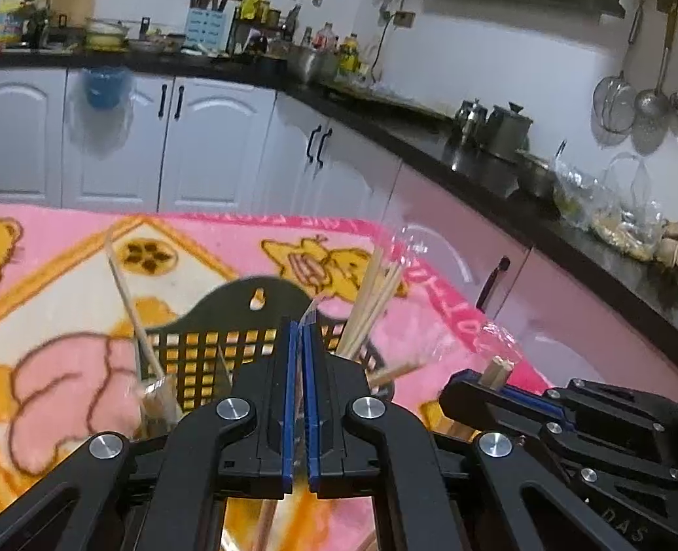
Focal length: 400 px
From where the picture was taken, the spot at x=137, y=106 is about 1.2 m away.
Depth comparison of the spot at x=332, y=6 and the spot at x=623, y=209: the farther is the spot at x=332, y=6.
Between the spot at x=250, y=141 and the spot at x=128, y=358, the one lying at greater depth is the spot at x=250, y=141.
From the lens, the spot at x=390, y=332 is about 0.5 m away.
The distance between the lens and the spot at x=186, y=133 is 1.4 m.
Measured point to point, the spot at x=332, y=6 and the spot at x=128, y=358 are 2.1 m apart.
